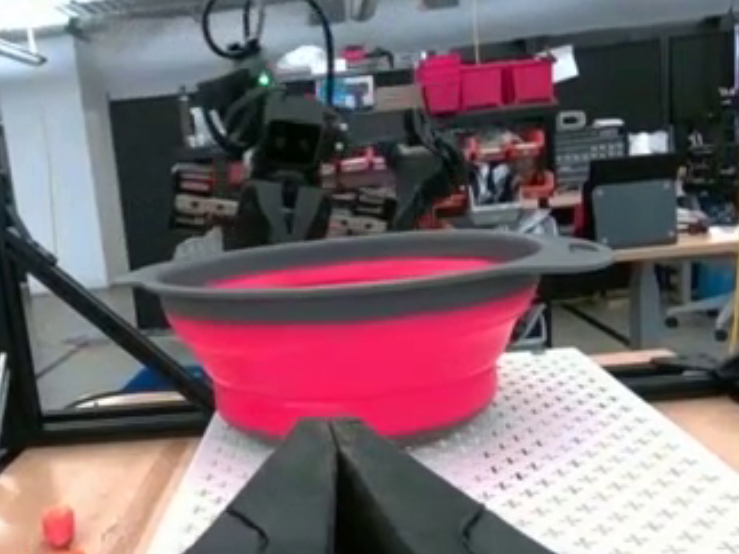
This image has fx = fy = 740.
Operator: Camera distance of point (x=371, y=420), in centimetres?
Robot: About 31.0 centimetres
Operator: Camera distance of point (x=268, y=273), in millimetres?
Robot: About 439 millimetres
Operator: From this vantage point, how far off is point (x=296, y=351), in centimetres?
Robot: About 29.1 centimetres
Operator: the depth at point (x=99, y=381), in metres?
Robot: About 3.496 metres
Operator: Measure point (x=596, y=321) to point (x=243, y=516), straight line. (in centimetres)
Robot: About 372.4 centimetres
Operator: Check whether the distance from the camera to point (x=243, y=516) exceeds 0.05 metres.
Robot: Yes
